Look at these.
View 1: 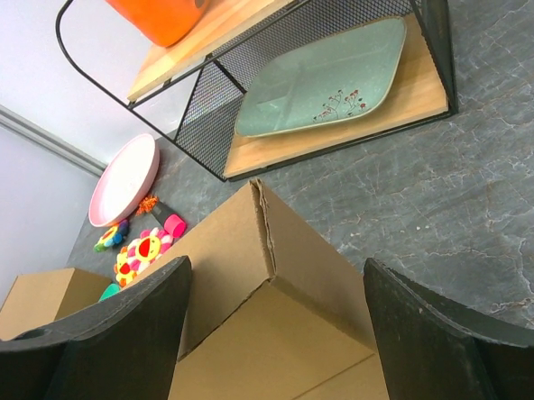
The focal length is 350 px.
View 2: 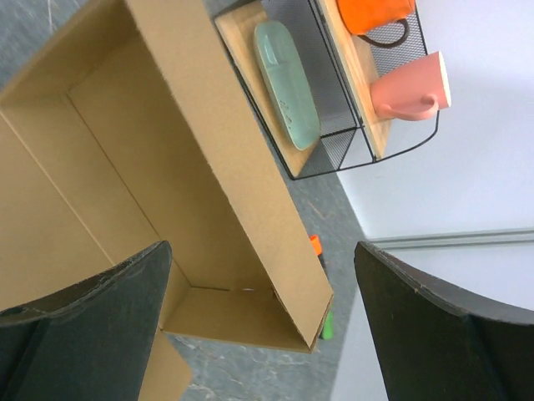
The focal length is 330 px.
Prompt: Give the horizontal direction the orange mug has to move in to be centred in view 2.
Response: left

